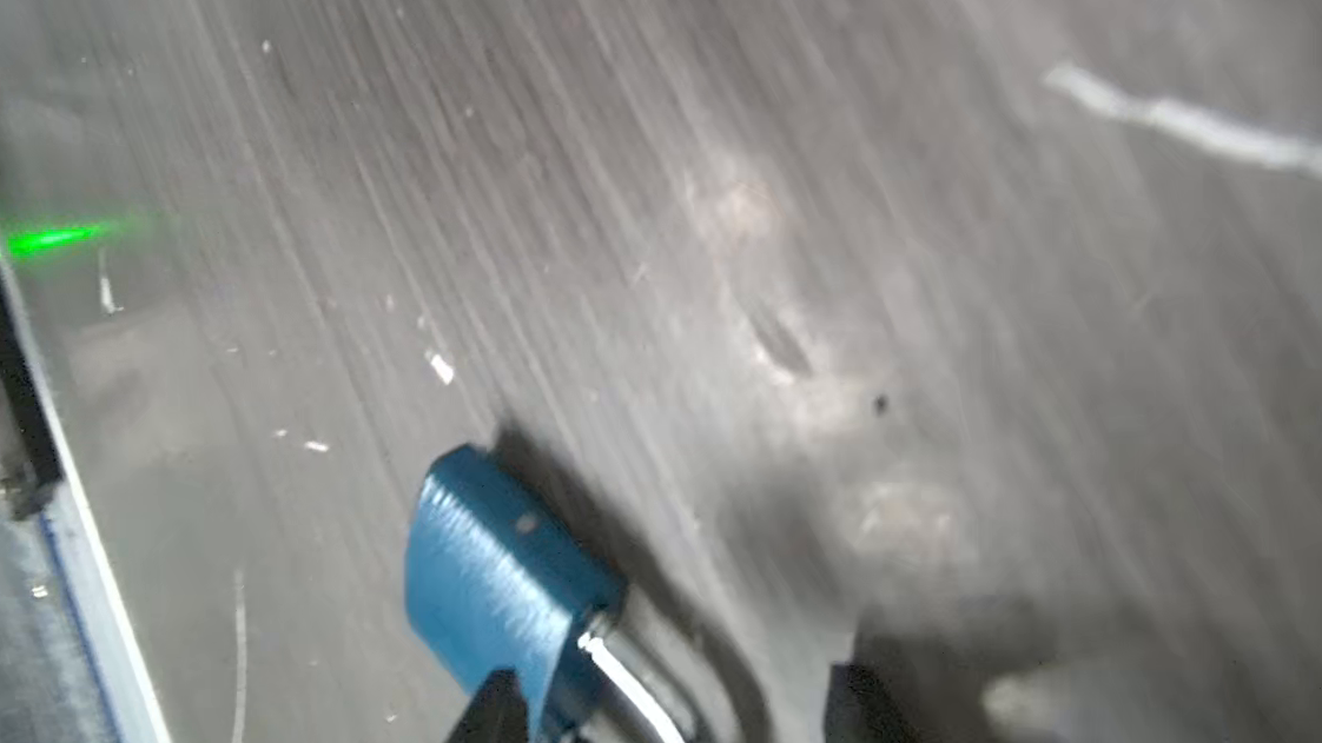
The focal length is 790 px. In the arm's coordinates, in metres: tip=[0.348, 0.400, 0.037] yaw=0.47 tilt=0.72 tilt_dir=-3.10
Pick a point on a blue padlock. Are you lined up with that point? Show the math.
Blue padlock: pixel (508, 596)
Going straight down, the gripper lands at: (745, 637)
Gap right in the picture ≈ -0.034 m
Gap up in the picture ≈ -0.002 m
Picture right, in the arm's axes = (cos(yaw), sin(yaw)) = (cos(0.47), sin(0.47)) = (0.892, 0.453)
Picture up, in the arm's axes = (-sin(yaw), cos(yaw)) = (-0.453, 0.892)
Move = gap right × picture right + gap up × picture up = -0.034 × (0.892, 0.453) + (-0.002) × (-0.453, 0.892) = (-0.029, -0.017) m
Goal = tip + move = (0.348, 0.400) + (-0.029, -0.017) = (0.319, 0.383) m
Distance to move = √((-0.029)² + (-0.017)²) = 0.034 m
Lined up (within 0.02 m)? 0.034 ≥ 0.02, so no
